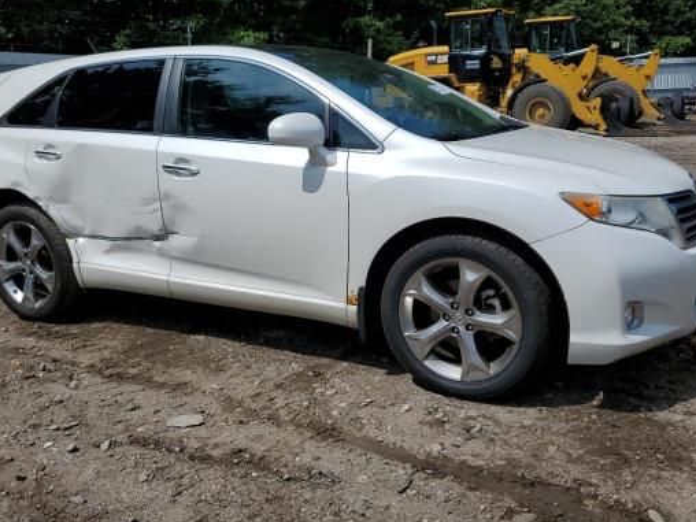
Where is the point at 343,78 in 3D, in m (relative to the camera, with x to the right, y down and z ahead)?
(-0.03, -0.98, 4.30)

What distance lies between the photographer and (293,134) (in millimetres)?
3805

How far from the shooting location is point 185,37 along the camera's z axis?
2166 cm

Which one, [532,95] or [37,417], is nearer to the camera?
[37,417]

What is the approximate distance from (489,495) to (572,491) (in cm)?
31

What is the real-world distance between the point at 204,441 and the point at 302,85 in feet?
6.09

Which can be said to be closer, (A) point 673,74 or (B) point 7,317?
(B) point 7,317

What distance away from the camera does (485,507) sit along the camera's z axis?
2.93m

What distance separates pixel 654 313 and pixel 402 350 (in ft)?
3.77

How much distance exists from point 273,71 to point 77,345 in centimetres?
199

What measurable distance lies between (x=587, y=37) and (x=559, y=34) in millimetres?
17039

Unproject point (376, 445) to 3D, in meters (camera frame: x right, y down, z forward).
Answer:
(0.12, 0.78, 3.41)

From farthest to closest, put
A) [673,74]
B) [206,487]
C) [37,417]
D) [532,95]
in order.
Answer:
1. [673,74]
2. [532,95]
3. [37,417]
4. [206,487]

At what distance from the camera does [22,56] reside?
12.7m

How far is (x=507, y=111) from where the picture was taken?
17.7 meters

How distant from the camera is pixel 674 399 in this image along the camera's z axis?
148 inches

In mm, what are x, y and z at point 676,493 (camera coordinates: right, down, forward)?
(1199, 851, 2971)

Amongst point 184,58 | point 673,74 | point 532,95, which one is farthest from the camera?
point 673,74

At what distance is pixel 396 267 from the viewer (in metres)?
3.83

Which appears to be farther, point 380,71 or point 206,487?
point 380,71

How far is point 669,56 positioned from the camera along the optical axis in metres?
36.1

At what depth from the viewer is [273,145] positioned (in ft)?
13.5

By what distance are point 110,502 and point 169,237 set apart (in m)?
1.75
